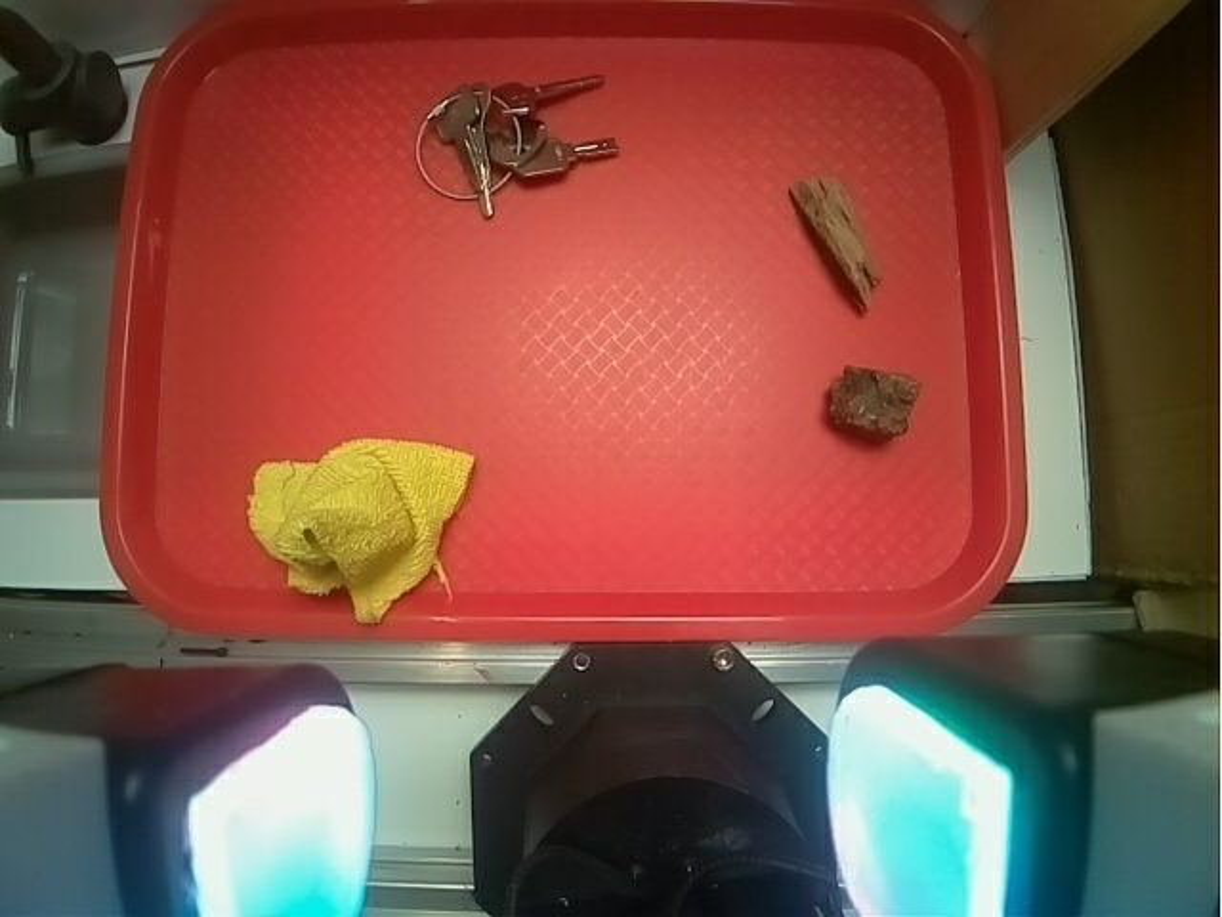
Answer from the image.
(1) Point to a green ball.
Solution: Green ball not visible
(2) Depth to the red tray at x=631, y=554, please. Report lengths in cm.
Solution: 28.6
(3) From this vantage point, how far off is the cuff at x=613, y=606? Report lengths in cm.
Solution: Not in frame
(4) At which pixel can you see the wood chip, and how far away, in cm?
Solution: x=839, y=237, 28.5 cm
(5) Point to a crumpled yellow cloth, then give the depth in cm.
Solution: x=359, y=518, 24.9 cm
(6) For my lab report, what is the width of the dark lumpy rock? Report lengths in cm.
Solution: 3.8
